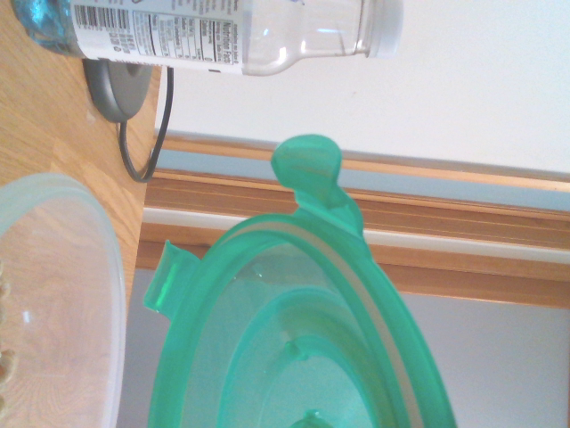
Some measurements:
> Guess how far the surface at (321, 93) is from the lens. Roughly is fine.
0.79 m.
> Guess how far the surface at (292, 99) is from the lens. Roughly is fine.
0.81 m.
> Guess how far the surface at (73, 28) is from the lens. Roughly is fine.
0.28 m.
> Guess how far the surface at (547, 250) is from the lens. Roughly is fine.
1.76 m.
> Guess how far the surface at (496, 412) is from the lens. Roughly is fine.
1.68 m.
